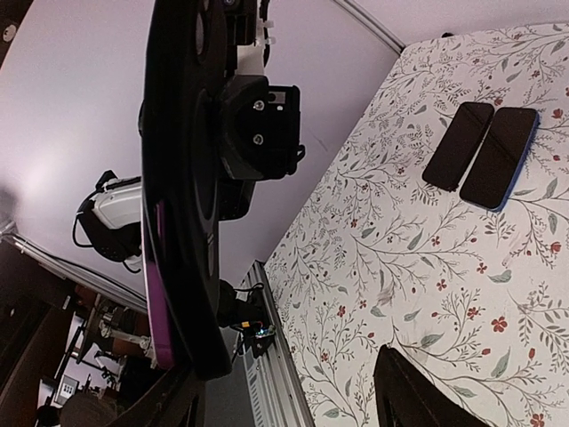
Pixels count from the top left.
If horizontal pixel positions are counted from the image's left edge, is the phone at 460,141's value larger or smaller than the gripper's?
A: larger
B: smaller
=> A
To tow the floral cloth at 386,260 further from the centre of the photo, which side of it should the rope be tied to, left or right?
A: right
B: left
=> A
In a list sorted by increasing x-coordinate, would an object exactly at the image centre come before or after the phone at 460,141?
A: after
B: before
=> B
